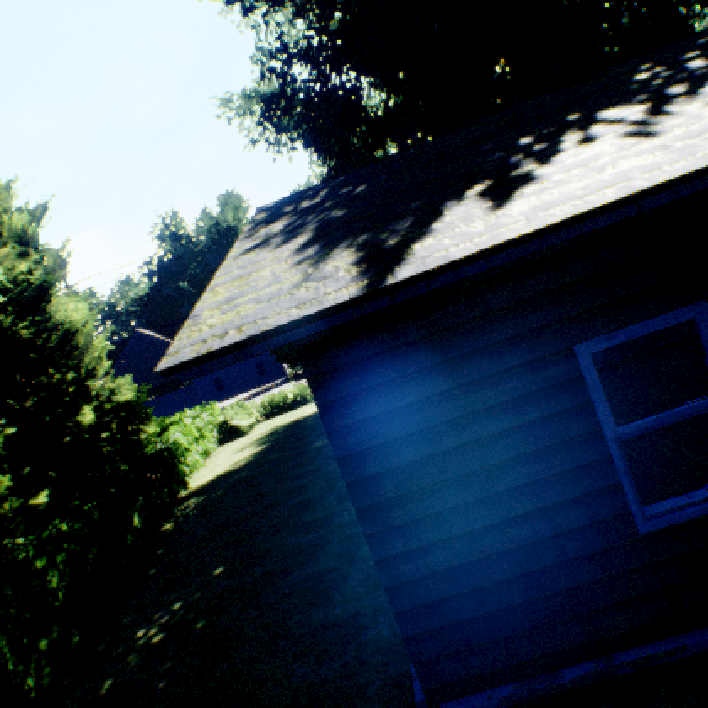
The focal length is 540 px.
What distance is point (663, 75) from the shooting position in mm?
6256

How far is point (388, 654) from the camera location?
5.81 metres

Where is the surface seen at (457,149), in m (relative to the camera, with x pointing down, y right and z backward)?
(-2.64, 1.32, -6.97)

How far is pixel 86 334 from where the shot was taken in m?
17.2

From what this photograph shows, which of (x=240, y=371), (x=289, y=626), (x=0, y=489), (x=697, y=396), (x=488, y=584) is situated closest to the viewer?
(x=488, y=584)

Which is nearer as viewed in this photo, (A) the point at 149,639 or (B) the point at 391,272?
(B) the point at 391,272

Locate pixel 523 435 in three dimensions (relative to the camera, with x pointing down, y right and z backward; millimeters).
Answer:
(654, 1351, -4419)

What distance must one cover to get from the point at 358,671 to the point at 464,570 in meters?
2.13

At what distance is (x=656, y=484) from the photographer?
7.20 meters

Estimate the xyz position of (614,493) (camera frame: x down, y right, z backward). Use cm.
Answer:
(111, 206, -443)

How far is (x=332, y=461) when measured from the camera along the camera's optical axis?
1490 centimetres

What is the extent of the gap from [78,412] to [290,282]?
41.1ft

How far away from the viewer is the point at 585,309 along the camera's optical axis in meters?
4.32

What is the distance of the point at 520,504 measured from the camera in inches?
176

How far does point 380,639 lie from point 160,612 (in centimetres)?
461

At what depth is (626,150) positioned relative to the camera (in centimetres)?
379

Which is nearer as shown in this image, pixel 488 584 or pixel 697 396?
pixel 488 584

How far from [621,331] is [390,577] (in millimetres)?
2717

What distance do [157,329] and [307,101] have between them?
167 feet

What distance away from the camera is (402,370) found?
441cm

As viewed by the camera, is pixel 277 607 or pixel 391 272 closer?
pixel 391 272

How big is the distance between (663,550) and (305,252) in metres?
3.78

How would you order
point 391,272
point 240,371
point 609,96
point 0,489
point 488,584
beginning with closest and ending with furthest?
point 391,272 → point 488,584 → point 609,96 → point 0,489 → point 240,371
